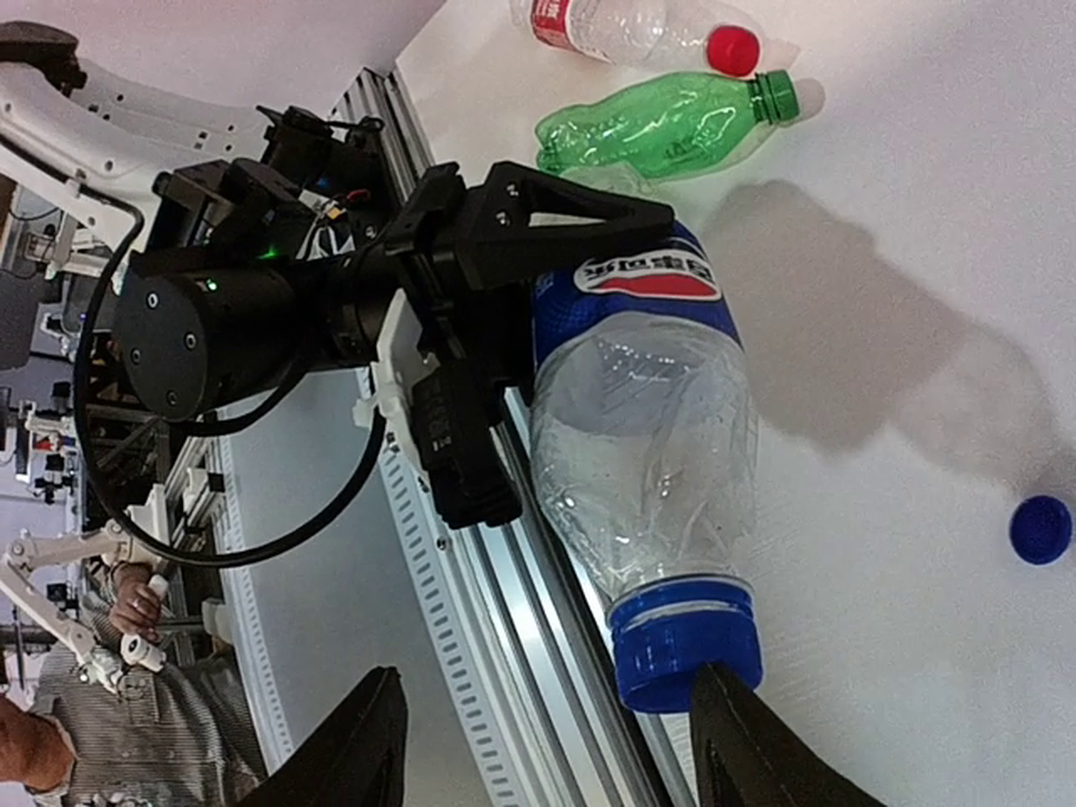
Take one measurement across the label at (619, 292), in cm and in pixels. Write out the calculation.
Actual size: about 6.1 cm
Edge pixels: (535, 302), (715, 282)
Size in the image = sqrt((715 - 535)^2 + (302 - 282)^2) = 181 px
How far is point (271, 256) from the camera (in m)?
0.259
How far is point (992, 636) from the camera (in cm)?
19.1
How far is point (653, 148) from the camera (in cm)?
30.8
